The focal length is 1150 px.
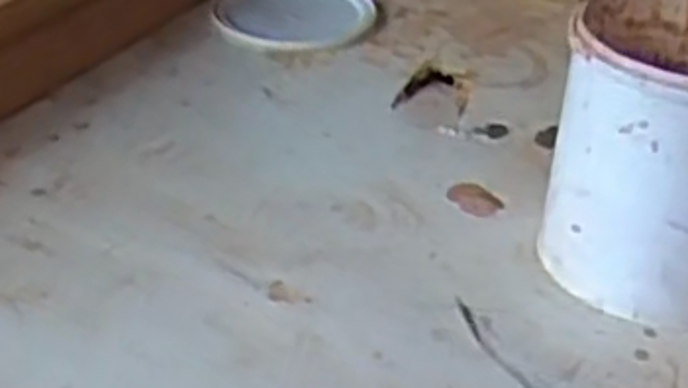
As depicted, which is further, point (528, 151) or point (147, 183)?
point (528, 151)

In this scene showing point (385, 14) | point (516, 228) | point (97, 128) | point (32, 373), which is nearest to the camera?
point (32, 373)

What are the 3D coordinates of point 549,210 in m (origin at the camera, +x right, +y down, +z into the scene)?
(0.153, 0.012, 0.871)

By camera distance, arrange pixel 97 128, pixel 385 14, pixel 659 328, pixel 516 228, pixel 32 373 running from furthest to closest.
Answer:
pixel 385 14
pixel 97 128
pixel 516 228
pixel 659 328
pixel 32 373

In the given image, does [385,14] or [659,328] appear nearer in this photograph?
[659,328]

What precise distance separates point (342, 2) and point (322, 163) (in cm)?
32.9

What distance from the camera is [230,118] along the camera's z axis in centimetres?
105.9

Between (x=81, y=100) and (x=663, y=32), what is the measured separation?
52.4 cm

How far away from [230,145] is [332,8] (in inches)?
11.75

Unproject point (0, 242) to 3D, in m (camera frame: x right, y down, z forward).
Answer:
(-0.261, 0.037, 0.863)

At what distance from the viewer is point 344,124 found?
41.88 inches

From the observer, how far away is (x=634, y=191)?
30.84 inches

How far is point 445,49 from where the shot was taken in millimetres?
1213

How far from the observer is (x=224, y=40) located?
1.197m

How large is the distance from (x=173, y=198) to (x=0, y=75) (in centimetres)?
21.3

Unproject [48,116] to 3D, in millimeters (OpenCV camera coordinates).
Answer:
(-272, -71, 1047)

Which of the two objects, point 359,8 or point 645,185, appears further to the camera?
point 359,8

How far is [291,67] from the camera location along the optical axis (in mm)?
1172

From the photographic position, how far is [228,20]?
1234 millimetres

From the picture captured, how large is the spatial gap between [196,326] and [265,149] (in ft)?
0.833

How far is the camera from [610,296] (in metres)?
0.835

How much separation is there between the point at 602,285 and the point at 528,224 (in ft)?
0.355

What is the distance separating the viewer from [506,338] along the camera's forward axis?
803 mm
